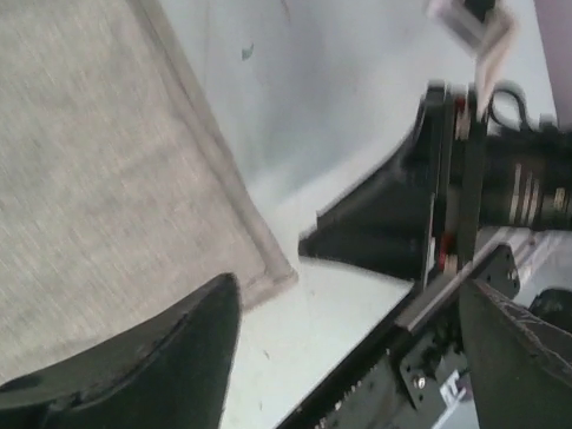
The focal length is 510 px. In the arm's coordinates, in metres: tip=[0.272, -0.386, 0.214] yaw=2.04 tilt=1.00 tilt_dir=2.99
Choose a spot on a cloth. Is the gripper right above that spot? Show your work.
Cloth: at (52, 209)
Spot straight below the gripper: (123, 228)
Gap right in the image ≈ -0.036 m
Gap up in the image ≈ 0.013 m
Image right, in the arm's axes = (cos(yaw), sin(yaw)) = (cos(2.04), sin(2.04)) = (-0.452, 0.892)
Image up, in the arm's axes = (-sin(yaw), cos(yaw)) = (-0.892, -0.452)
Move = gap right × image right + gap up × image up = -0.036 × (-0.452, 0.892) + 0.013 × (-0.892, -0.452) = (0.005, -0.038) m
New position = tip + move = (0.272, -0.386) + (0.005, -0.038) = (0.277, -0.424) m
Distance to move = √(0.005² + (-0.038)²) = 0.038 m
Lined up (within 0.02 m)? 0.038 ≥ 0.02, so no
